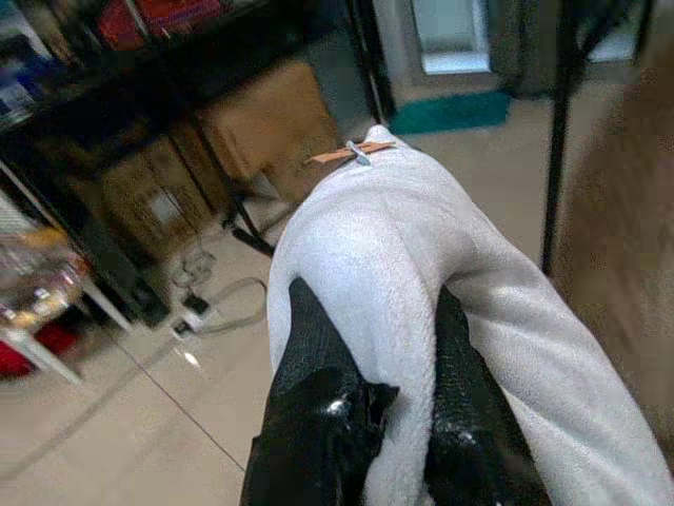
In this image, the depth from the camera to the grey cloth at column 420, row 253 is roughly 7.4 cm.
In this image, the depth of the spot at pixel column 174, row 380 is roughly 113.6 cm.
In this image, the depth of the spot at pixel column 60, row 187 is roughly 107.8 cm.
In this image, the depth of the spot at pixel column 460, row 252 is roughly 9.8 cm.
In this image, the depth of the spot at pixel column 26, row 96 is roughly 123.1 cm.
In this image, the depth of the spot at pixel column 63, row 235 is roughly 117.0 cm.
